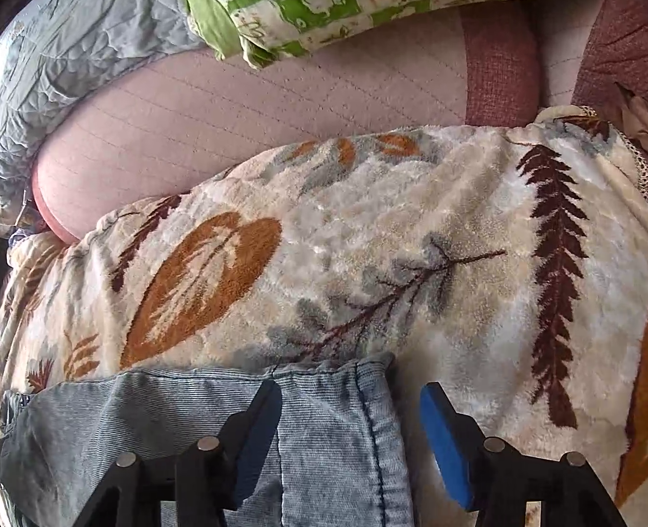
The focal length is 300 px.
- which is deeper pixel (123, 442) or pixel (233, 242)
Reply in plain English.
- Probably pixel (233, 242).
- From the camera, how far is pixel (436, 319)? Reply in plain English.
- Roughly 0.148 m from the viewpoint.
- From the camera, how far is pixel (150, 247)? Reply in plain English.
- 0.270 m or so.
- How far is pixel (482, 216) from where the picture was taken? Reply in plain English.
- Maybe 0.177 m.
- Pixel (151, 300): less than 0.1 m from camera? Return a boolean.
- False
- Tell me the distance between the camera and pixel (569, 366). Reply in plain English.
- It's roughly 0.113 m from the lens.
